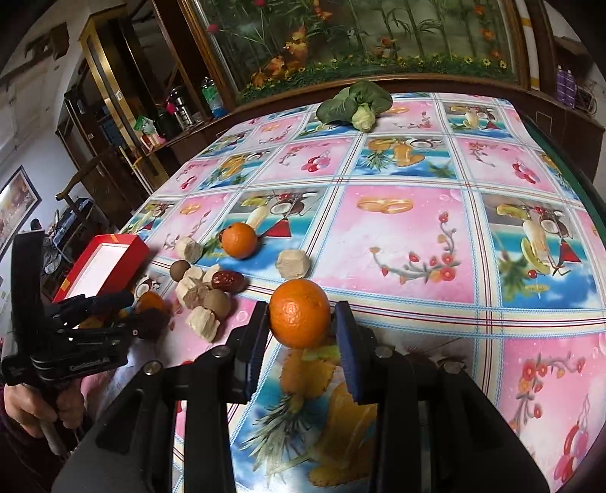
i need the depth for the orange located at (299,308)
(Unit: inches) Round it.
Around 4 inches.

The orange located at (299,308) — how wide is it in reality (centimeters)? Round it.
Around 3 centimeters.

